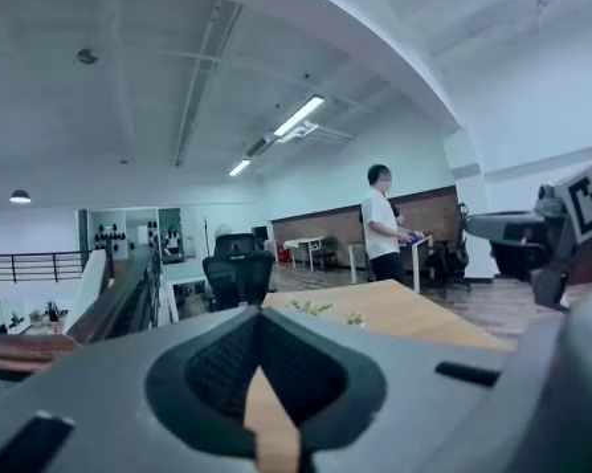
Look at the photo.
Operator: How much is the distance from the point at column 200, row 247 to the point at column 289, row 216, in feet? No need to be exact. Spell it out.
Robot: Nine feet.
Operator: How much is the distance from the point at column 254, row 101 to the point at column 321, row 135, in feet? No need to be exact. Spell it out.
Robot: Five feet.
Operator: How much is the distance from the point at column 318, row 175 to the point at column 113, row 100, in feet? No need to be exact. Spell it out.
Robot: Fifteen feet.
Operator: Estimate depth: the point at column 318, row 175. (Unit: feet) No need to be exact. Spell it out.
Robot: Sixteen feet.
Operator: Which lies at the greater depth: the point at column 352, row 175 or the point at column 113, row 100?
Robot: The point at column 352, row 175.
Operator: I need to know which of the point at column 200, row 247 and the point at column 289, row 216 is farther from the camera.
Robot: The point at column 289, row 216.
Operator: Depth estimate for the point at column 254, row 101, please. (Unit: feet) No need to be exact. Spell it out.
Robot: Ten feet.
